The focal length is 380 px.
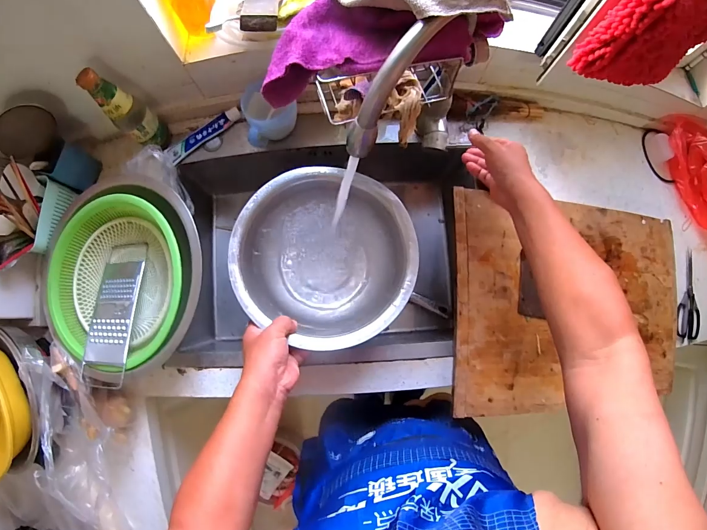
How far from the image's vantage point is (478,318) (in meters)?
0.58

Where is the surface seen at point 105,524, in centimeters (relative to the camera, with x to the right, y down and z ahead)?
(-48.5, 50.2, 48.2)

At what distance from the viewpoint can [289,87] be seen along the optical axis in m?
0.38

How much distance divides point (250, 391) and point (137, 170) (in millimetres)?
437

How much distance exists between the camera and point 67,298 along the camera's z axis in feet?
1.79

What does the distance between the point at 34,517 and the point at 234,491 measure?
0.64m

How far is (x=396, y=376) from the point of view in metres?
0.60

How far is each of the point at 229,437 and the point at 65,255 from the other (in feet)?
1.53

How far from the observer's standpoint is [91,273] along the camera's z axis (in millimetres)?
582

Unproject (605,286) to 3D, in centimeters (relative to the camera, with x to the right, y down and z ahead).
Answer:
(25.1, 1.3, 31.0)

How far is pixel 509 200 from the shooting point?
435mm

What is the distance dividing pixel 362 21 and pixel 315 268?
366 millimetres

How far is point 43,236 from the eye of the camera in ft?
1.69

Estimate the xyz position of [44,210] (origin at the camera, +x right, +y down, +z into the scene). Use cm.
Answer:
(-56.0, -12.1, 51.2)

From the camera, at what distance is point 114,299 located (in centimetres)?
55.3

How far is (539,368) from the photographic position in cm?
57.1

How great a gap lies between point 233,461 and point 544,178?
0.70 metres

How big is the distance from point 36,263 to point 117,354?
0.30 metres
